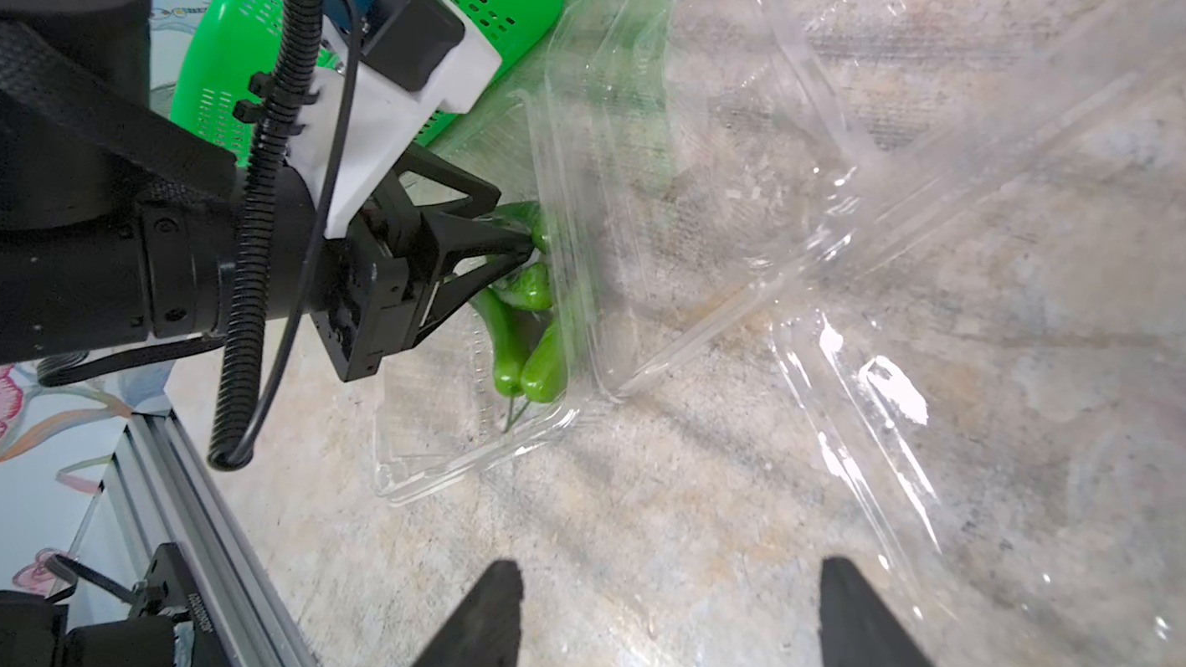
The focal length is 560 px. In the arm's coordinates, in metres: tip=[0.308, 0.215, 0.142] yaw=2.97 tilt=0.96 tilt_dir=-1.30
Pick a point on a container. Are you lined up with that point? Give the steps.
Container: at (1135, 366)
Where the gripper would land, going straight down: (862, 560)
Gap right in the image ~ 0.090 m
Gap up in the image ~ 0.054 m
Image right, in the arm's axes = (cos(yaw), sin(yaw)) = (cos(2.97), sin(2.97)) = (-0.985, 0.171)
Image up, in the arm's axes = (-sin(yaw), cos(yaw)) = (-0.171, -0.985)
Move = gap right * image right + gap up * image up = 0.090 * (-0.985, 0.171) + 0.054 * (-0.171, -0.985) = (-0.098, -0.038) m
Target = tip + move = (0.308, 0.215) + (-0.098, -0.038) = (0.210, 0.177) m
Distance to move = sqrt((-0.098)**2 + (-0.038)**2) = 0.105 m
Lined up (within 0.02 m)? 0.105 >= 0.02, so no
